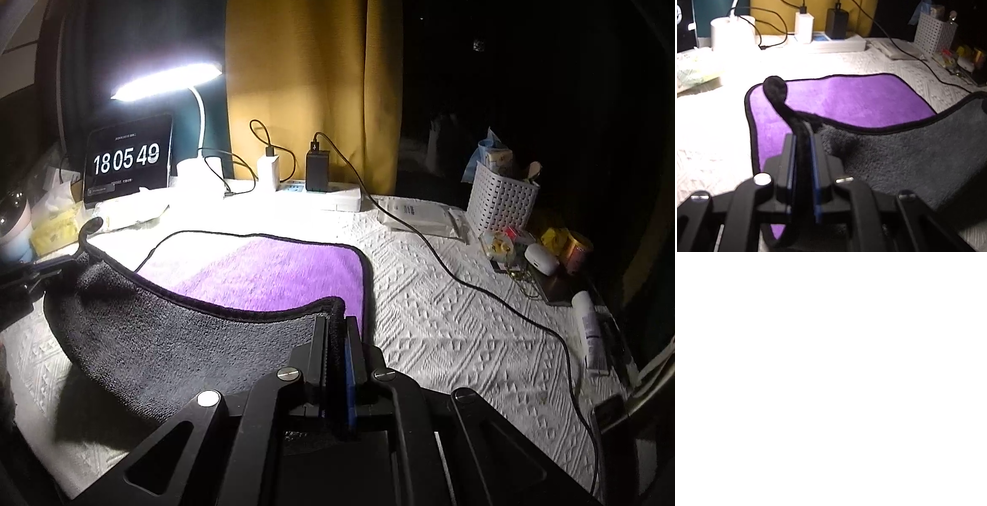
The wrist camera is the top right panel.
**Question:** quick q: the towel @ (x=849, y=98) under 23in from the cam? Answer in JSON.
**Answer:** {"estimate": true}

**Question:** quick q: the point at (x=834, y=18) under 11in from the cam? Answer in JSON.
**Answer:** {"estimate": false}

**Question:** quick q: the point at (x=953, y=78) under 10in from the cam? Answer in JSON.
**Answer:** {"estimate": false}

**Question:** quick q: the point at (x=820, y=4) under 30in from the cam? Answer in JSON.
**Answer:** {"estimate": true}

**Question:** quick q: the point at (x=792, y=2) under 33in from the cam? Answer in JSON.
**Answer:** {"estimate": true}

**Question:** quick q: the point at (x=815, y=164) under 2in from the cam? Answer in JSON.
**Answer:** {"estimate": false}

